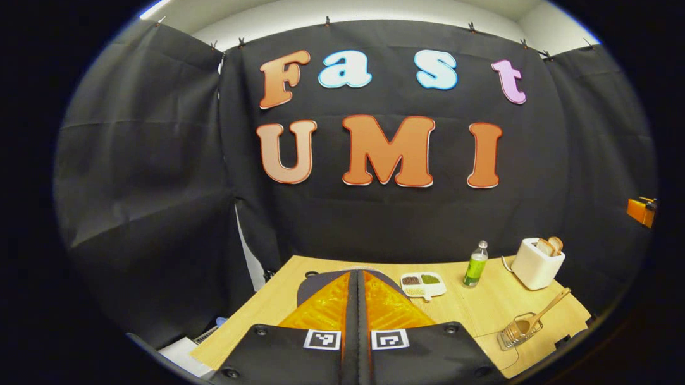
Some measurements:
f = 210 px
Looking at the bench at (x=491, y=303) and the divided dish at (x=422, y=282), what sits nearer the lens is the bench.
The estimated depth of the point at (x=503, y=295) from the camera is 43.6 cm.
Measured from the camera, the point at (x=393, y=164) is 76.4 cm away.
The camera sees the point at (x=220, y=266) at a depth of 87.6 cm.
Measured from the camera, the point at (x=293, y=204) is 96.6 cm away.
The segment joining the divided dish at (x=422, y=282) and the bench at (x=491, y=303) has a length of 28.1 cm.
